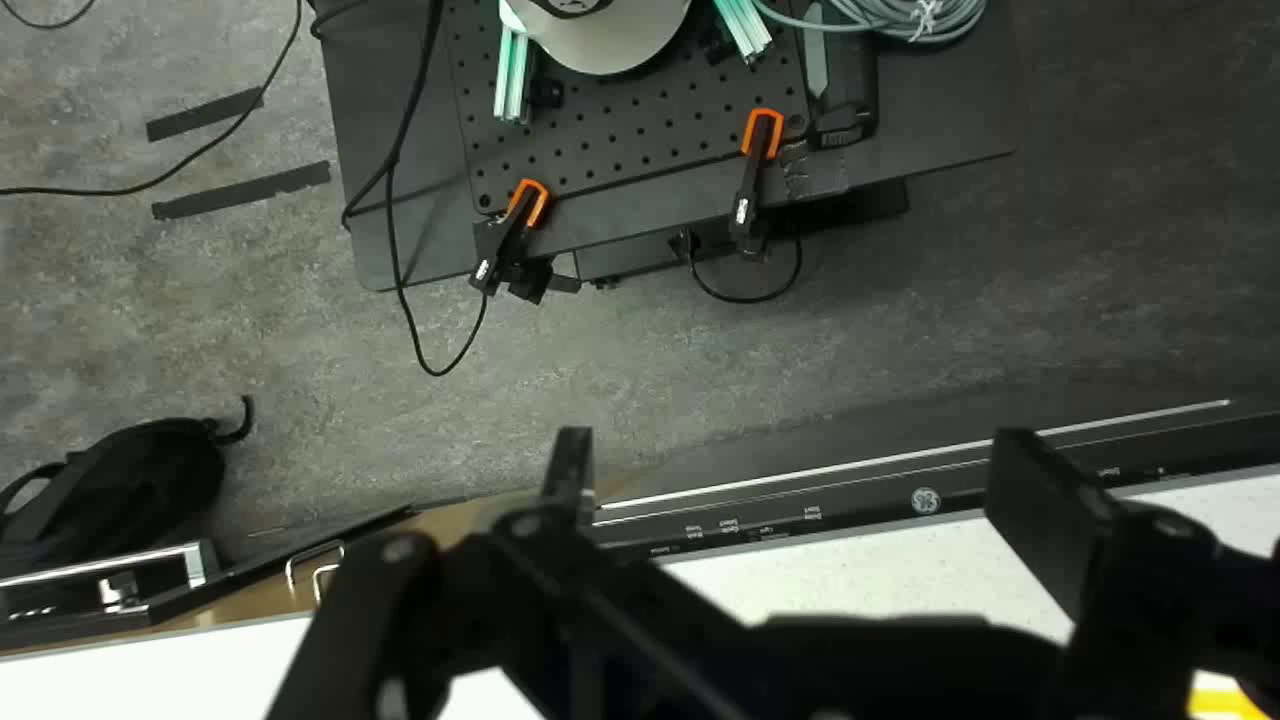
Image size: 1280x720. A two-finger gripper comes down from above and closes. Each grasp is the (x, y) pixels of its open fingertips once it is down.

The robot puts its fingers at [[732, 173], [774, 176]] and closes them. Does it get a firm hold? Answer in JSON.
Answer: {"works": true}

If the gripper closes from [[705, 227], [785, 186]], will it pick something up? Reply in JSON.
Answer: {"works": true}

